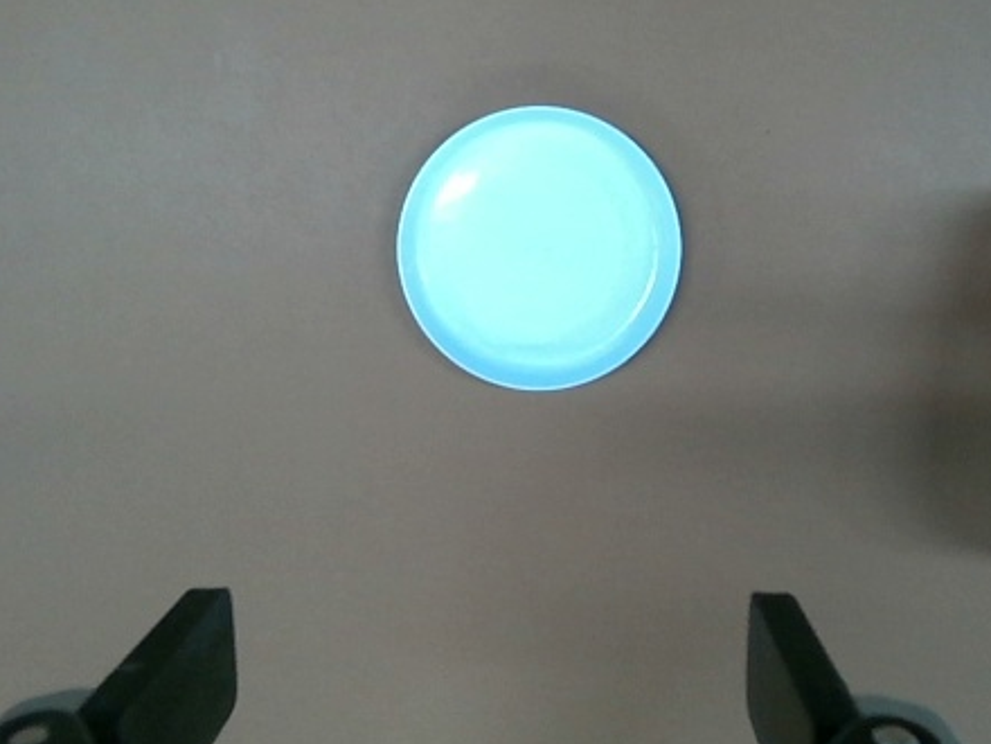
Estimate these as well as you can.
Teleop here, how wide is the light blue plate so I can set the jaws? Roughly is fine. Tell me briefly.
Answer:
The physical width of the light blue plate comes out to 186mm.
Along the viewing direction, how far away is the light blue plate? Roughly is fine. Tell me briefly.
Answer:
The light blue plate appears at a camera distance of 587mm.
